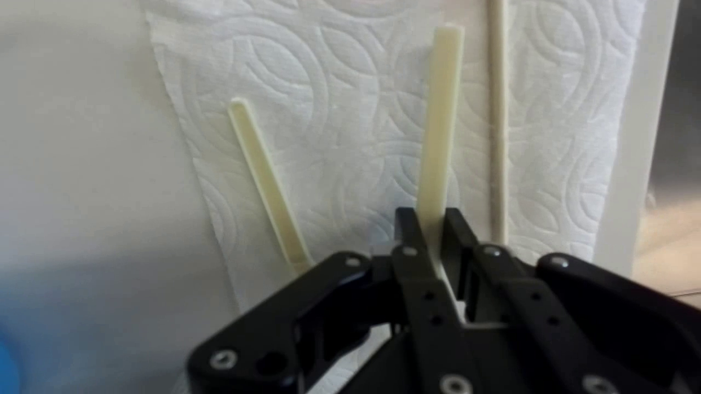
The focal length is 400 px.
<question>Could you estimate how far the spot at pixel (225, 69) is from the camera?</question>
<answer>15.4cm</answer>
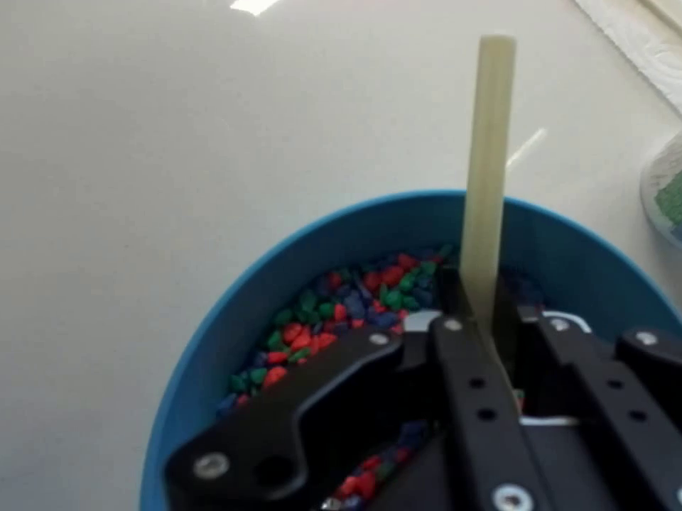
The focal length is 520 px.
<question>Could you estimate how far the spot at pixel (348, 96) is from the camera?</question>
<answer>23.8cm</answer>
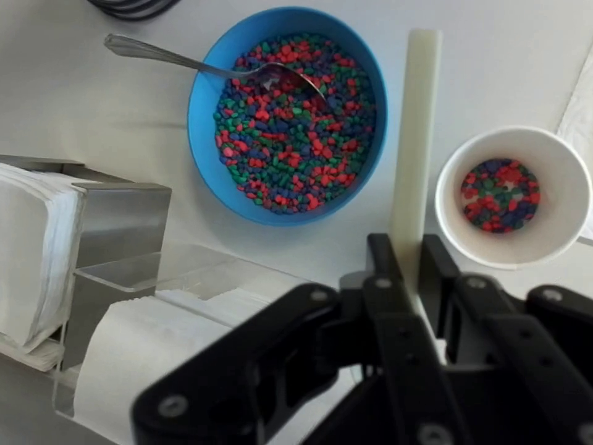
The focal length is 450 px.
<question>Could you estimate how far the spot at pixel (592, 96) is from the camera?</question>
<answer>34.7cm</answer>
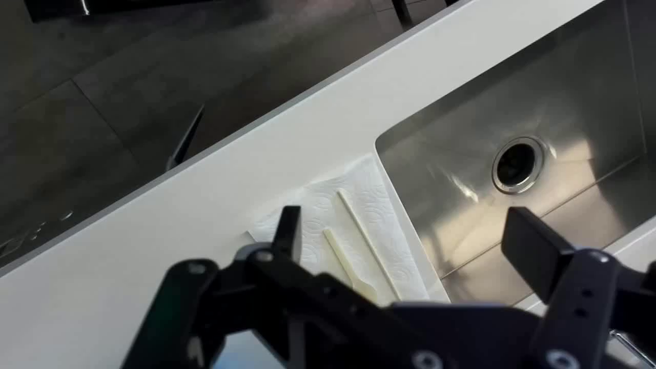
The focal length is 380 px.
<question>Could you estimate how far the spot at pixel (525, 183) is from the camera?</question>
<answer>78.2cm</answer>
